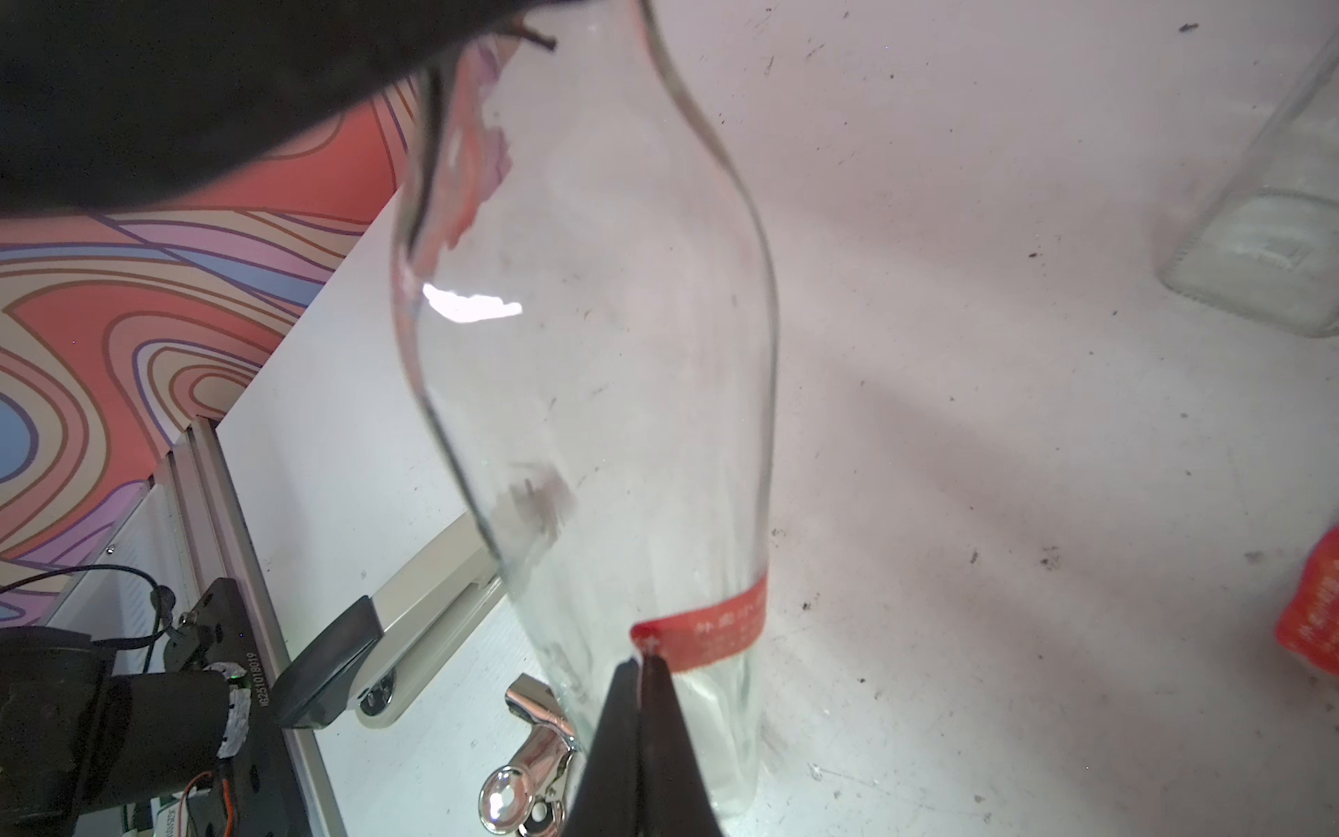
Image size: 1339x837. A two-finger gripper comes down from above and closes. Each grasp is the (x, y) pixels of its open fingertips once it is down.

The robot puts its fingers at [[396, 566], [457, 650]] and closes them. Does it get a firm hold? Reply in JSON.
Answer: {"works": true}

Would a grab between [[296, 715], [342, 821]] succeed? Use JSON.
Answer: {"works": false, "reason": "misses"}

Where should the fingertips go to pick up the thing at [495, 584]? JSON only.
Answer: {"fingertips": [[387, 736], [394, 557]]}

